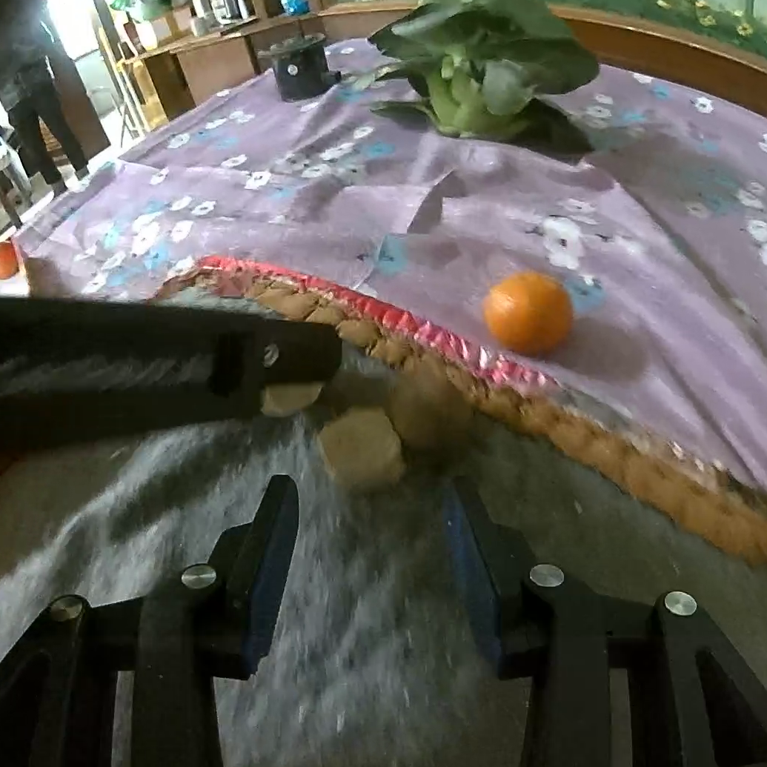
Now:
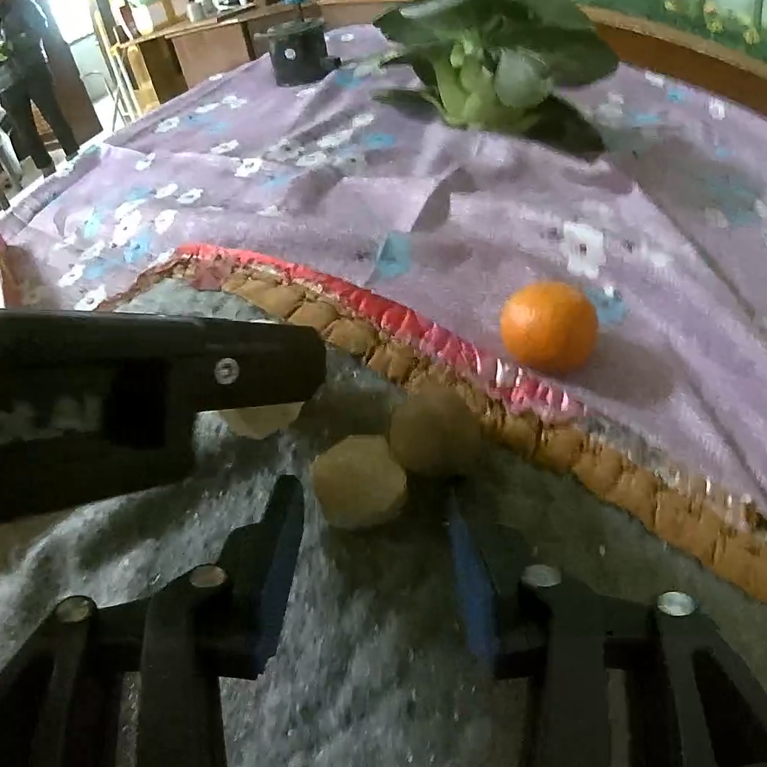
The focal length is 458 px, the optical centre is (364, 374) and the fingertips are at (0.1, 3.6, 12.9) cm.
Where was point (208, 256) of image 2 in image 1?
[229, 268]
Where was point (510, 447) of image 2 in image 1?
[491, 417]
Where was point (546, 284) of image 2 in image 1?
[526, 276]
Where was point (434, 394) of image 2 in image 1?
[427, 379]
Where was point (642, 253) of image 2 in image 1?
[618, 243]
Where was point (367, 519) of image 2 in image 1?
[368, 483]
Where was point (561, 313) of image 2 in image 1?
[537, 301]
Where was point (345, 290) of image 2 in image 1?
[352, 296]
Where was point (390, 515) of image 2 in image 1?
[389, 481]
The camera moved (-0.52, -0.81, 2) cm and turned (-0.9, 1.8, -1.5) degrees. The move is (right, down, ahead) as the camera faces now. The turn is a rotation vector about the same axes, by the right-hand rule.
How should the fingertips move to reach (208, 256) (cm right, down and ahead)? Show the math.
Same point in image 1: (229, 268)
Lens distortion: small
With the camera's turn undone = (229, 268) rotated by (0.9, -1.8, 1.5) degrees = (216, 256)
Parallax in x = 216 − 208 = 8 px, too small to triangulate
Depth by eye ≈ 20.5 cm
Right of the camera ≈ -7.5 cm
Down from the camera ≈ -5.6 cm
From the fingertips = (right, down, depth) − fingertips = (-7.5, -5.6, 20.5) − (0.1, 3.6, 12.9) = (-7.6, -9.2, 7.6) cm
Between the fingers? no
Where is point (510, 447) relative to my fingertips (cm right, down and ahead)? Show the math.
Same point in image 1: (491, 417)
Lens distortion: small
With the camera's turn undone = (491, 417) rotated by (0.9, -1.8, 1.5) degrees = (474, 413)
Parallax in x = 474 − 510 = -36 px
Pixels from centre = 474 − 364 = 110 px
Depth = (focal length × move right − pixels from centre × move ahead) ÷ parallax = (458 × (-0.52) − 110 × 2) ÷ (-36) = (-238.16 − 220) ÷ (-36) = -458.16 ÷ (-36) = 12.7 cm
Right of the camera ≈ 4.3 cm
Down from the camera ≈ 2.1 cm
From the fingertips = (right, down, depth) − fingertips = (4.3, 2.1, 12.7) − (0.1, 3.6, 12.9) = (4.2, -1.5, -0.2) cm
Between the fingers? maybe
